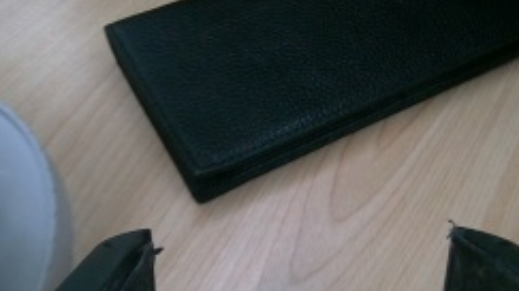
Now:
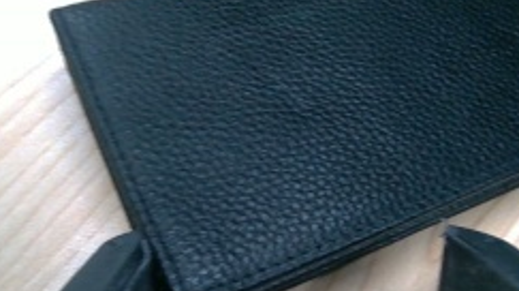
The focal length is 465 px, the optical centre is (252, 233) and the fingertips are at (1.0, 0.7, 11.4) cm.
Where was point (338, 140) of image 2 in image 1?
[285, 82]
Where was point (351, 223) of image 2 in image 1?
[292, 127]
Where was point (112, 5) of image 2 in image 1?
[141, 18]
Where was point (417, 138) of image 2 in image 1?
[335, 75]
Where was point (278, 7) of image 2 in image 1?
[246, 6]
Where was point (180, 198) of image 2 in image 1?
[191, 123]
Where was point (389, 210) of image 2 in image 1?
[317, 118]
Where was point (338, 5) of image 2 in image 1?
[285, 0]
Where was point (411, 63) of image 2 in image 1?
[332, 30]
